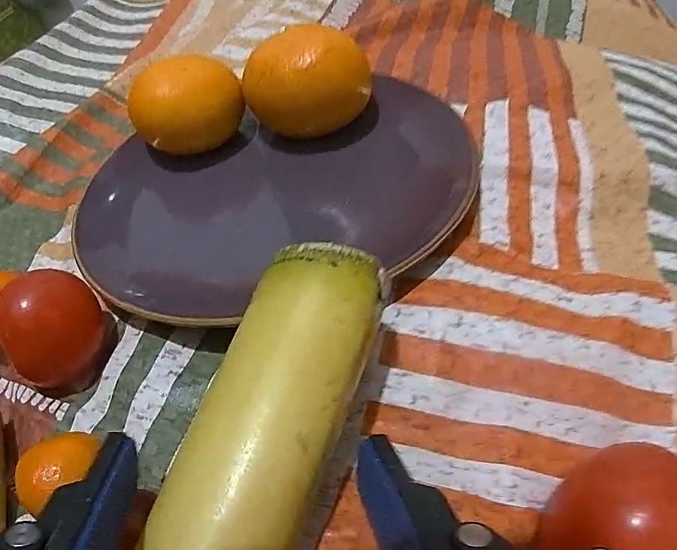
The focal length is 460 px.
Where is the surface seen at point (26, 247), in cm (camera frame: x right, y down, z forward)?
(-17.2, -2.0, 21.8)

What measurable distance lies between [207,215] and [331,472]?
13.5 cm

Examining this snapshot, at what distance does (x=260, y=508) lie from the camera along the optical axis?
0.088 metres

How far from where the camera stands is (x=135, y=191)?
0.744 feet

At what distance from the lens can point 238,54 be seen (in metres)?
0.299

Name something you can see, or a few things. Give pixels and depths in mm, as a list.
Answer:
- purple plate [226,224]: 207 mm
- red tomato [48,325]: 141 mm

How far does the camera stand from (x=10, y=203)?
0.248 meters

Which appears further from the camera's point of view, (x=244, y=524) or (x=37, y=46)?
(x=37, y=46)

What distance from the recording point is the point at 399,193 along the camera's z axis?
200mm

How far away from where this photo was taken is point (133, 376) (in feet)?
0.508

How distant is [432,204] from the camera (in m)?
0.182

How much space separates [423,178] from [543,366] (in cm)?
9.5

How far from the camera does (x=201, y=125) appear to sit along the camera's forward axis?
0.223m

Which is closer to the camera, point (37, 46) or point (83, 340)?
point (83, 340)

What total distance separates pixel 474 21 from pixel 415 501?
0.371 metres

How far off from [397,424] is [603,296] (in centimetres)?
9.7

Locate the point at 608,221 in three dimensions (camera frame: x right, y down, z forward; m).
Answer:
(0.128, -0.028, 0.191)
